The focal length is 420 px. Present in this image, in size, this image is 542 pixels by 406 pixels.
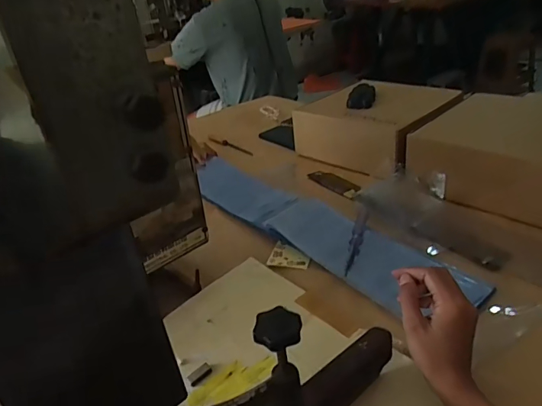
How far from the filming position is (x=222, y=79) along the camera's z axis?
1847 millimetres

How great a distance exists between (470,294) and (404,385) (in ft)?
0.55

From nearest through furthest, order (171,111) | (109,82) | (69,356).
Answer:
(109,82), (69,356), (171,111)

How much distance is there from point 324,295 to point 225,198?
308mm

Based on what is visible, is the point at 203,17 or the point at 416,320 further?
the point at 203,17

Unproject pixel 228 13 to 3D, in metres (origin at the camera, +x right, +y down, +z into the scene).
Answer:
(-0.167, -0.750, 1.675)

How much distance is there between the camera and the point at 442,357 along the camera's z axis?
0.37m

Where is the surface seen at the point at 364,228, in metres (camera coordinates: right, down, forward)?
(0.143, 0.039, 0.649)

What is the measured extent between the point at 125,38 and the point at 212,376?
16.05 inches

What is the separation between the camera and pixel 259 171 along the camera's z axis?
0.92 meters

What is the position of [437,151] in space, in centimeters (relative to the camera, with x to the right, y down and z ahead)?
(28.2, -8.8, 72.1)

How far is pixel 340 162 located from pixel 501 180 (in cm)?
30.0

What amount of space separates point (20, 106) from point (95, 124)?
0.02 meters

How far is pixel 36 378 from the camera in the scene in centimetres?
18.4

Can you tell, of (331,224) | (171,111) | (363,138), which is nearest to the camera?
(171,111)

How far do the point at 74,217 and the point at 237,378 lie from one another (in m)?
0.36

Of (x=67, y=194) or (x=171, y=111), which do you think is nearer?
(x=67, y=194)

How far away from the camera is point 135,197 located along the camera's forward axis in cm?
16.3

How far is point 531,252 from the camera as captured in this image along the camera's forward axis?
603mm

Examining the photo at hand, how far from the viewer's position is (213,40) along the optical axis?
1725 mm

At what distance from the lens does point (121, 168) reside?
0.509 ft

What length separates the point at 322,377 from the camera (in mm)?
382

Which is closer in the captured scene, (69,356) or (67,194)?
(67,194)
